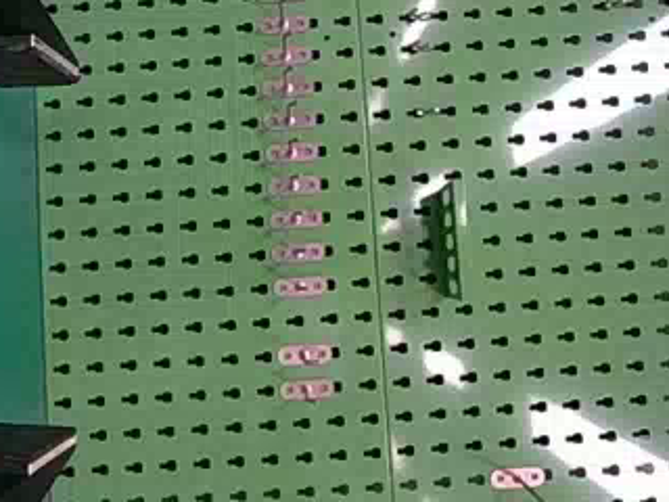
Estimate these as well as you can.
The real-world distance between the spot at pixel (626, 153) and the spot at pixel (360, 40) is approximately 44 centimeters.
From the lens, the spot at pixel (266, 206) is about 67 centimeters away.
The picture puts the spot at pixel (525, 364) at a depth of 69 centimeters.
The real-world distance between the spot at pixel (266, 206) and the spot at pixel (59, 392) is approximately 41 centimeters.
